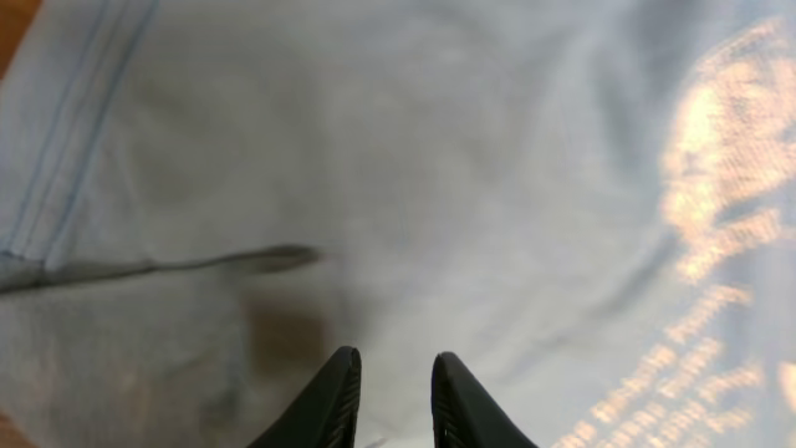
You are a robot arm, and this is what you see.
### right of the claw: the fabric @ (x=437, y=149)? (yes/no)
yes

### In the direction the fingers point, how far is the fabric @ (x=437, y=149) ahead of the jaws?
0.05 metres

